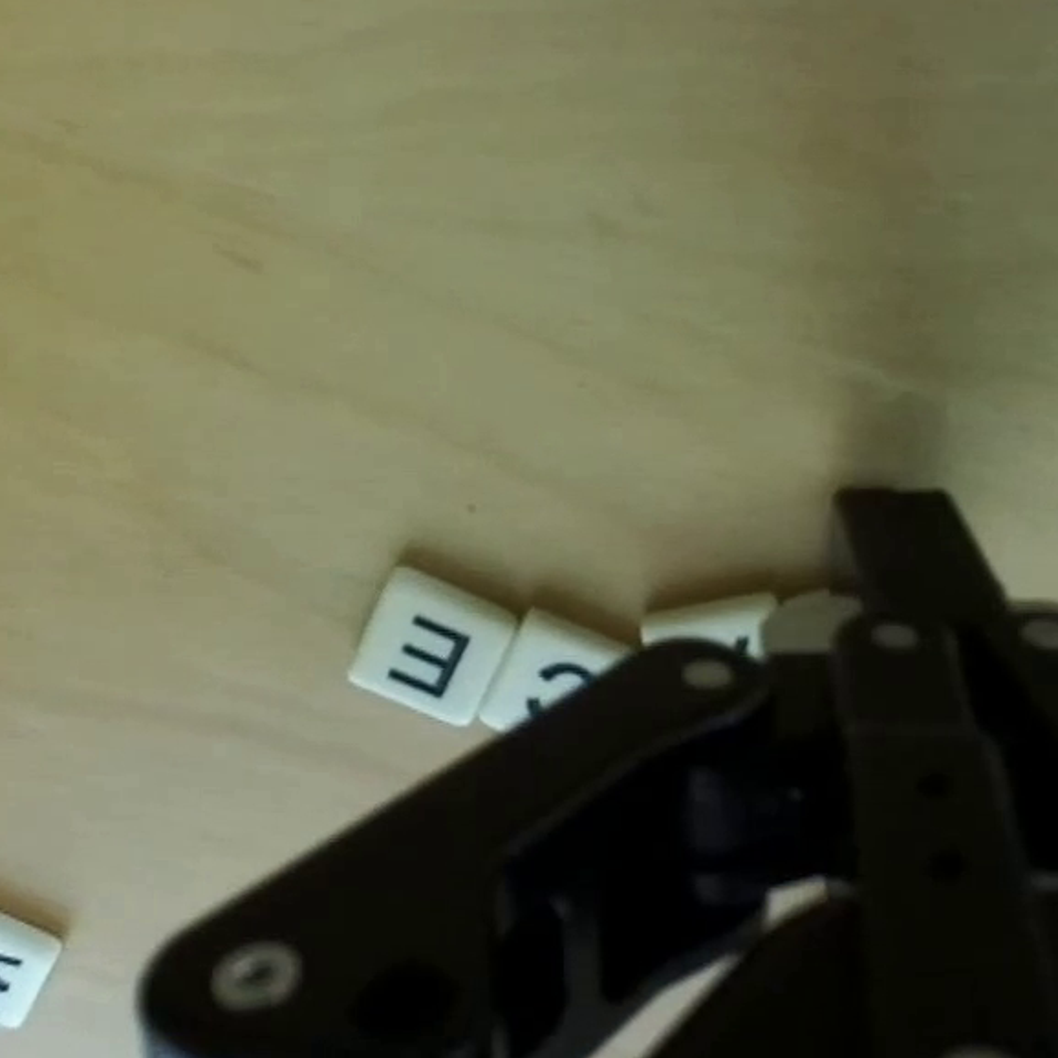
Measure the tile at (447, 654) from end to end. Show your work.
Actual size ≈ 1.8 cm
Edge pixels: (368, 620), (494, 674)
Size in pixels = √((494 - 368)² + (674 - 620)²) = 137 px
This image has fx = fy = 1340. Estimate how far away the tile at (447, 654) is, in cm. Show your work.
Distance = focal length · actual size / size in pixels = 1340 · 1.8 / 137 = 17.6 cm
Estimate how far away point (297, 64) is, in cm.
15.4
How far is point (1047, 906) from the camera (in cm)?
9.3
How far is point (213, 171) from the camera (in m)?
0.159
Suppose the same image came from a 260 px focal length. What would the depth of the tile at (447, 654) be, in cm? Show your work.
Distance = focal length · actual size / size in pixels = 260 · 1.8 / 137 = 3.4 cm
